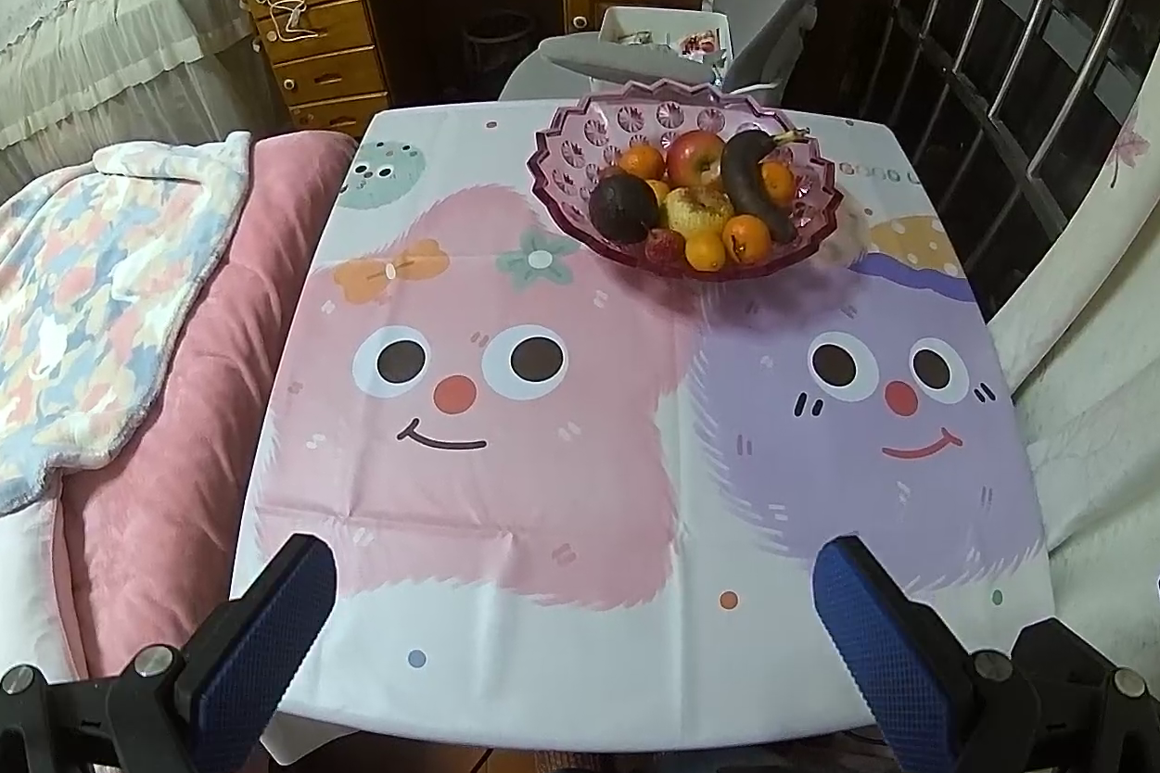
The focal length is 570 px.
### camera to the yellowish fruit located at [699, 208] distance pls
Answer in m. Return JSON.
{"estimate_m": 0.443}

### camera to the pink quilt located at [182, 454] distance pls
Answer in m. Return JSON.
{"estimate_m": 0.560}

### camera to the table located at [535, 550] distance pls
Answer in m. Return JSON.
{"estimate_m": 0.377}

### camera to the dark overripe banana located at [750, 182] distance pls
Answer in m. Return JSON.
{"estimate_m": 0.442}

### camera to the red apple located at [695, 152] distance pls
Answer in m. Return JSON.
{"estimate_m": 0.485}

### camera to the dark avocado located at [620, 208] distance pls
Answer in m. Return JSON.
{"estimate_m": 0.422}

